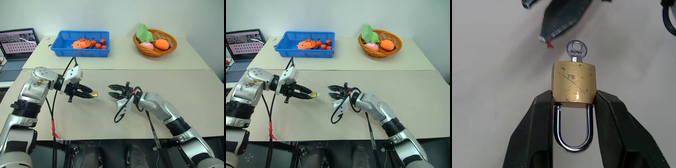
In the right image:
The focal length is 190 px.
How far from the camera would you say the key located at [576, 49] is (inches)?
In camera coordinates, the key located at [576, 49] has a depth of 4.2 inches.
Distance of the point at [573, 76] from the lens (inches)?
From where the picture was taken, the point at [573, 76] is about 3.8 inches away.
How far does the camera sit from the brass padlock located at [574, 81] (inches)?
The photo places the brass padlock located at [574, 81] at a depth of 3.7 inches.
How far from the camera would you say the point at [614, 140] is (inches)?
In camera coordinates, the point at [614, 140] has a depth of 2.7 inches.
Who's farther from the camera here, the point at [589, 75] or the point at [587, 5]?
Comparing the point at [587, 5] and the point at [589, 75], the more distant object is the point at [587, 5].
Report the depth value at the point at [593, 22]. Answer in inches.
From the viewpoint of this photo, the point at [593, 22] is 8.9 inches away.
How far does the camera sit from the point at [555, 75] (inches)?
The distance between the lens and the point at [555, 75] is 3.9 inches.
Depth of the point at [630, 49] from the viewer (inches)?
The photo places the point at [630, 49] at a depth of 8.7 inches.
